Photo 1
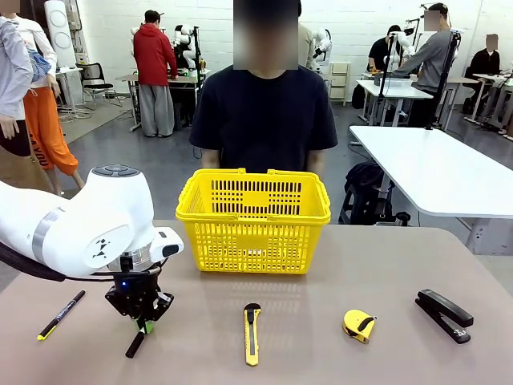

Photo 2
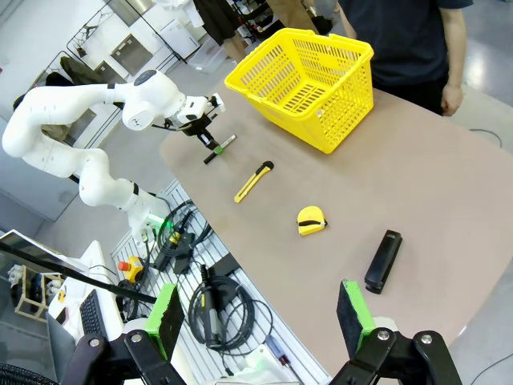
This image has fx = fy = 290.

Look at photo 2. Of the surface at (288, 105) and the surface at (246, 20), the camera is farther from the surface at (246, 20).
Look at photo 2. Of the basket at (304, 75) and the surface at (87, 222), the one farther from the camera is the surface at (87, 222).
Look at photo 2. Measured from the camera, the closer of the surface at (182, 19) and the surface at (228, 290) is the surface at (228, 290).
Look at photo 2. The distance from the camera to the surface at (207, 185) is 89.1 centimeters.
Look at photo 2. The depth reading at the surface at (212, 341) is 73.3 centimeters.
